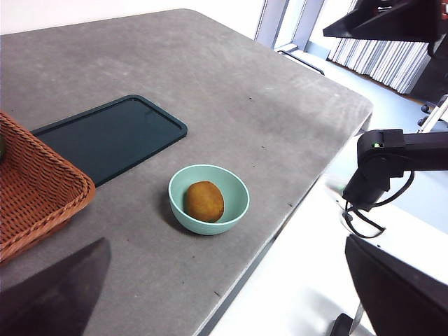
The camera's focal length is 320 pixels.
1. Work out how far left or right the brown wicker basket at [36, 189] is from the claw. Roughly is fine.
Left: 27 cm.
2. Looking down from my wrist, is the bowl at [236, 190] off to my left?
No.
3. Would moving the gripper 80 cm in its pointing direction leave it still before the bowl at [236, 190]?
No.
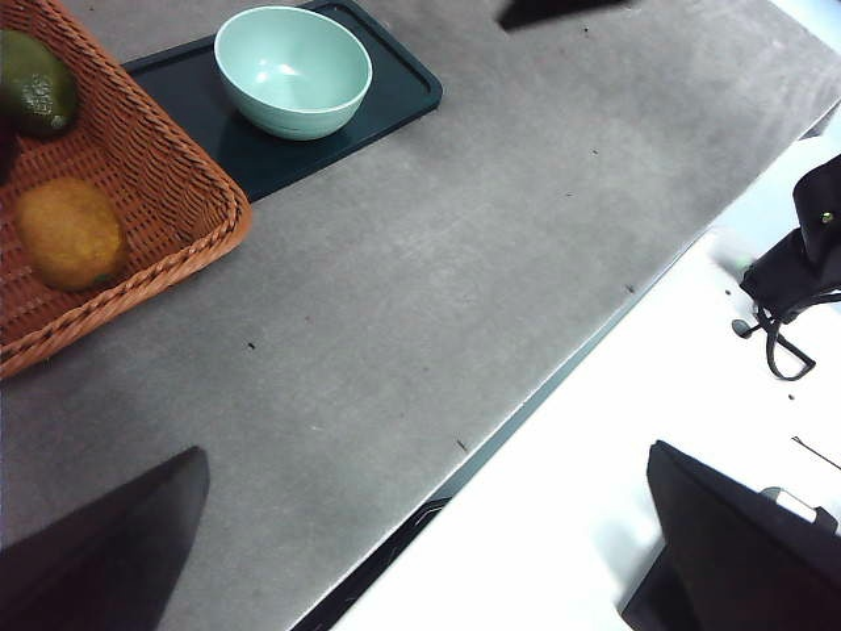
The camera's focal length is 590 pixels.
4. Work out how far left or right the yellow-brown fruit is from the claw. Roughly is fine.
Left: 21 cm.
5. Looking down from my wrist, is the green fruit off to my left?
Yes.
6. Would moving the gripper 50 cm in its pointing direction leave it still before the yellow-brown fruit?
No.
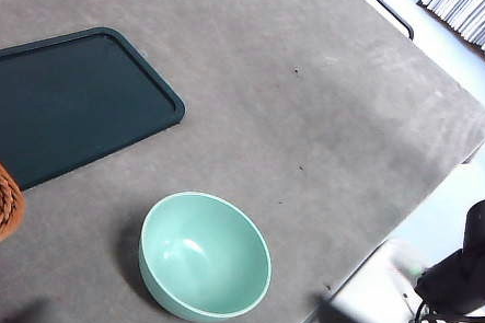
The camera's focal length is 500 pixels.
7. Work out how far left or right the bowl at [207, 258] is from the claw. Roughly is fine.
Right: 2 cm.
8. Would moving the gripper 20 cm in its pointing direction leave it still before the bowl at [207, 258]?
Yes.
